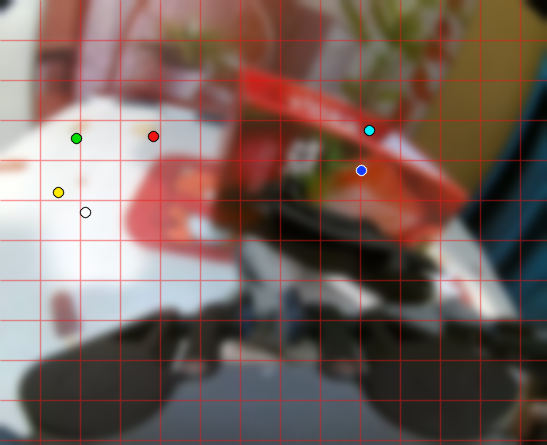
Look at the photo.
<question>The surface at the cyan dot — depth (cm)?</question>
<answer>41.9</answer>
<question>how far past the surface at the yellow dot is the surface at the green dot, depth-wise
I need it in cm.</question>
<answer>7.7</answer>
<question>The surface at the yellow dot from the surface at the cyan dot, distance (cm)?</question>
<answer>48.3</answer>
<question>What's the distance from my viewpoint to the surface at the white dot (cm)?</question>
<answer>20.0</answer>
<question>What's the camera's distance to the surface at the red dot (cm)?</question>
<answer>34.7</answer>
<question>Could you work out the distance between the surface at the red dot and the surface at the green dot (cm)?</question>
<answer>12.6</answer>
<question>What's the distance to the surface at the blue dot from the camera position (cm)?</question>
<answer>22.2</answer>
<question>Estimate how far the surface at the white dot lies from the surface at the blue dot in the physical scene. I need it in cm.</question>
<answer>26.5</answer>
